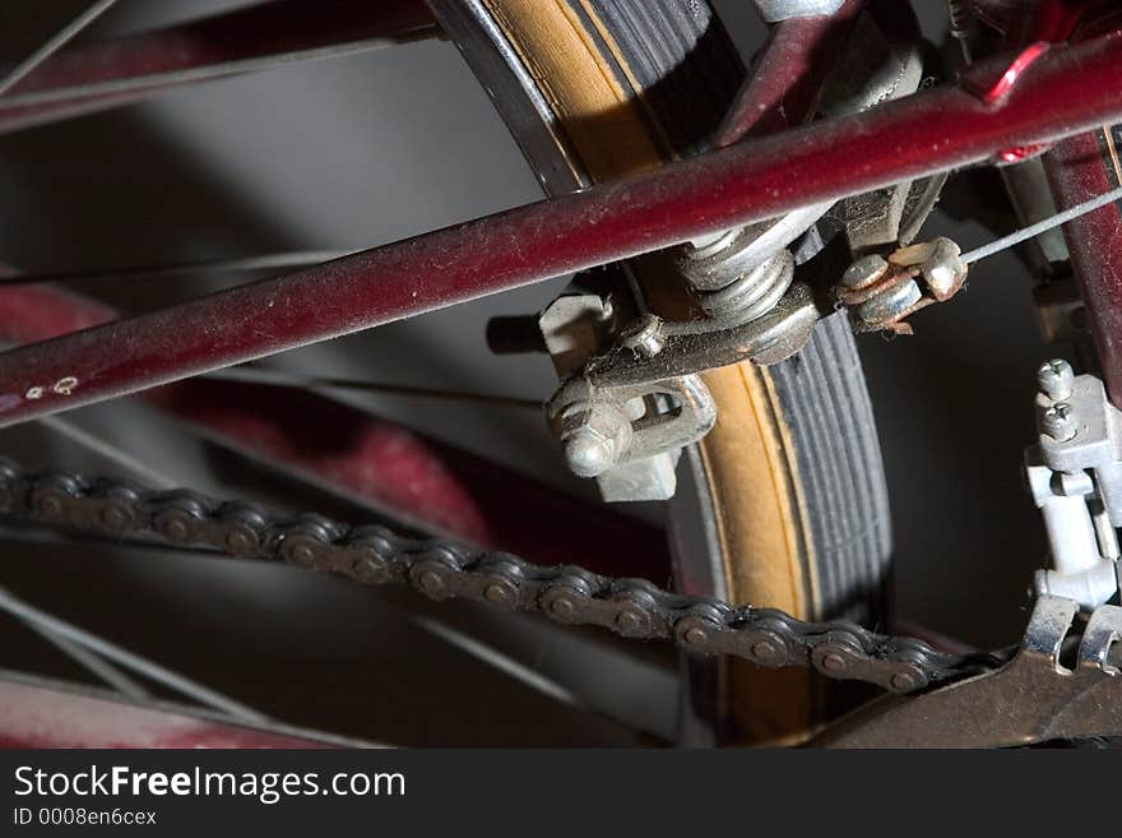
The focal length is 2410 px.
Checking: how far is the wheel spoke at [366, 387] from my camera right now? I need it in centimetres. Digits only.
=> 51.4
Checking: how far is the surface at [254, 597] from my camera right now? I need it in centimetres. Digits only.
=> 68.3
Checking: how far is the metal bracket at [658, 382] from my camera right now? I need it in centimetres. Digits only.
=> 42.0
Checking: how far is the metal nut at [594, 439] from my camera right now? I need it in centimetres. Digits only.
=> 42.1
Checking: how far is the surface at [172, 232] from my camera right now? I need it in centimetres. Digits only.
=> 64.1
